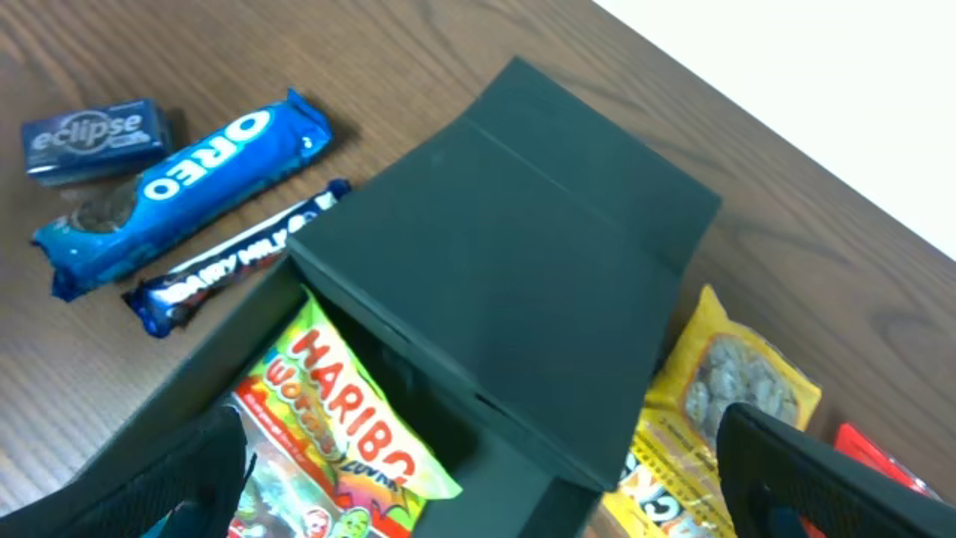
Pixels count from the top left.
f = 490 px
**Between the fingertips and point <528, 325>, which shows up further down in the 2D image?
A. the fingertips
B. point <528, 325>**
A

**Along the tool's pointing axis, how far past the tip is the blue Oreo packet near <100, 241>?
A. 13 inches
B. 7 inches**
B

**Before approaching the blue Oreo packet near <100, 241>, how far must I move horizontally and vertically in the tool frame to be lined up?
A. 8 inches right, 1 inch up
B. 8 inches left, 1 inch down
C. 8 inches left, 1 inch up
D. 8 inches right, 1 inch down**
B

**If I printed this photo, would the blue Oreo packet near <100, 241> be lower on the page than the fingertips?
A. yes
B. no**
B

